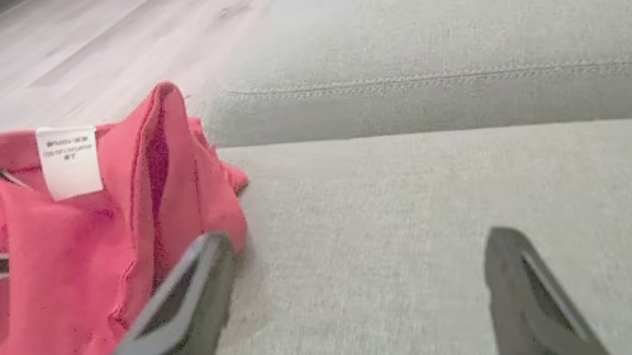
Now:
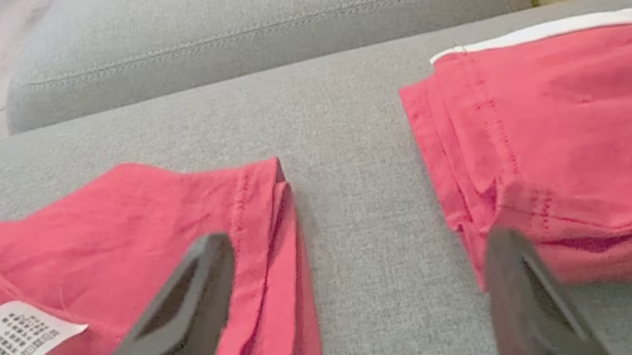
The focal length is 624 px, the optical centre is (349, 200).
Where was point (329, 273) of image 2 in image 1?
out of view
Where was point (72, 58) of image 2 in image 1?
[281, 74]
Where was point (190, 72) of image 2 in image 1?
[399, 108]
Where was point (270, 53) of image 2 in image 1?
[489, 102]
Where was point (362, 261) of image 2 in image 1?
out of view
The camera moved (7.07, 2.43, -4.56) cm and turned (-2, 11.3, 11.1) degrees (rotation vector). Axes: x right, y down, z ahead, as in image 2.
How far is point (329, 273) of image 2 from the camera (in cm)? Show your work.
Match in image 1: out of view, so can't triangulate
Depth by eye ≈ 25.1 cm
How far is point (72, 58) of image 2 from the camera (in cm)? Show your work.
Match in image 1: (281, 74)
Lens distortion: small
With the camera's turn undone = (281, 74) rotated by (2, -11.3, -11.1) degrees = (125, 73)
Shift in x = 125 - 72 = 53 px
Pixels from centre = 125 - 349 = -224 px
Depth = (focal length × move right - pixels from centre × move ahead) / shift = (624 × 7.07 - (-224) × (-4.56)) / 53 = (4411.68 - 1021.44) / 53 = 3390.24 / 53 = 64.0 cm
